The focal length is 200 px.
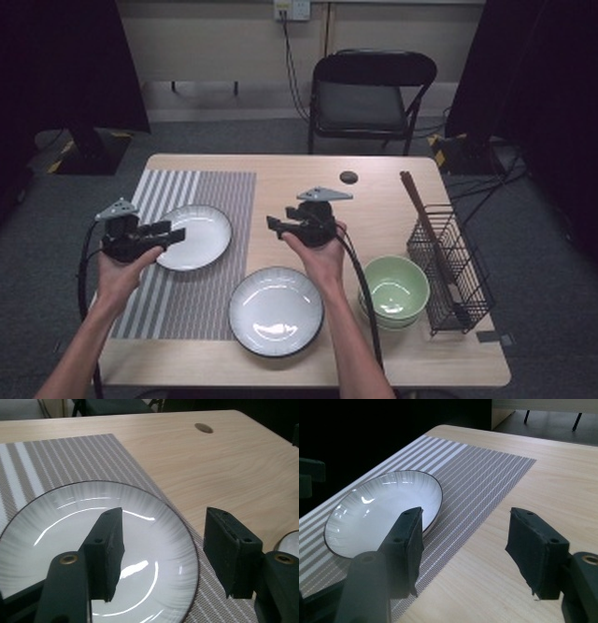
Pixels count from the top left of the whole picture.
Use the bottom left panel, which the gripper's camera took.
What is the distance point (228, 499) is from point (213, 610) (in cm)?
18.8

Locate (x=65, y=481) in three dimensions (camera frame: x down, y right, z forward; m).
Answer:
(-0.040, -0.114, 0.272)

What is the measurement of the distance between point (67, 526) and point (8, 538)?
0.06 m

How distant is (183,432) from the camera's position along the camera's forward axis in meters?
0.46

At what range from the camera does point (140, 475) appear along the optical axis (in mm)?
320

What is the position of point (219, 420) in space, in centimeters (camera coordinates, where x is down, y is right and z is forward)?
(-25.0, 19.5, 56.2)

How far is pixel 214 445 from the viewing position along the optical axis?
1.480ft

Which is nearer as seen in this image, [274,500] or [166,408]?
[274,500]

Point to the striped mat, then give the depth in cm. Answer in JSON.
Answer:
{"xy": [3, 464], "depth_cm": 26.5}

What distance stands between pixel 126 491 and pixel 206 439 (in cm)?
30.1

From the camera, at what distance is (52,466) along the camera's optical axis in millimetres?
285

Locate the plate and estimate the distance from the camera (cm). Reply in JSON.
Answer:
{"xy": [63, 539], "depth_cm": 20.8}

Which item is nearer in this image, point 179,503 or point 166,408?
point 179,503

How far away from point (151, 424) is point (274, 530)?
31.9 centimetres

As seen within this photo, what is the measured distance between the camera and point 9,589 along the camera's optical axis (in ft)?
0.50

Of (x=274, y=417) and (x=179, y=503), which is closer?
(x=179, y=503)

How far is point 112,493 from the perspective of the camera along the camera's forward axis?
0.803ft

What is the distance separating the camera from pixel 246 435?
0.54m

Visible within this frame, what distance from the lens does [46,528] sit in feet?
0.67
